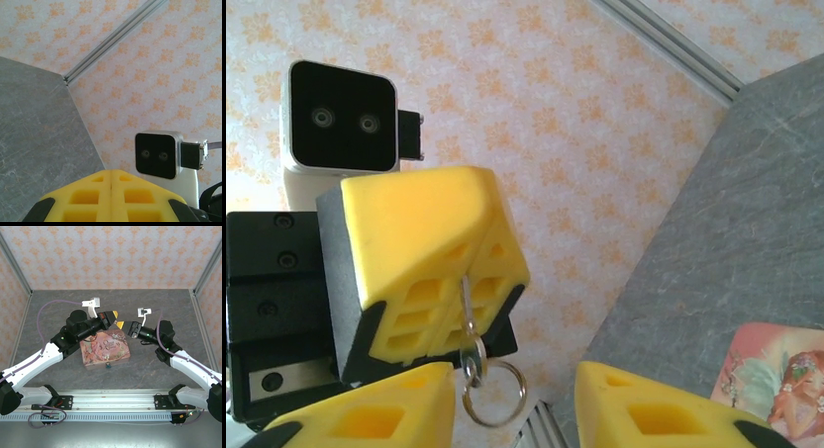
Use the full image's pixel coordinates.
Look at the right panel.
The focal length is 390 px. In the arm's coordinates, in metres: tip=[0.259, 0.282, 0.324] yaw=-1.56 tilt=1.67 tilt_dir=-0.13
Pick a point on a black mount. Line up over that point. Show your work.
Black mount: at (278, 296)
Going straight down, the gripper lands at: (515, 379)
Error right in the image: about -0.042 m
Error up in the image: about 0.037 m
Image right, in the arm's axes = (cos(yaw), sin(yaw)) = (cos(-1.56), sin(-1.56)) = (0.011, -1.000)
Image up, in the arm's axes = (-sin(yaw), cos(yaw)) = (1.000, 0.011)
Move = error right * image right + error up * image up = -0.042 * (0.011, -1.000) + 0.037 * (1.000, 0.011) = (0.037, 0.042) m
New position = tip + move = (0.259, 0.282) + (0.037, 0.042) = (0.296, 0.324) m
Distance to move = sqrt(0.037^2 + 0.042^2) = 0.056 m
Lined up before the move (within 0.02 m)? 0.056 >= 0.02, so no
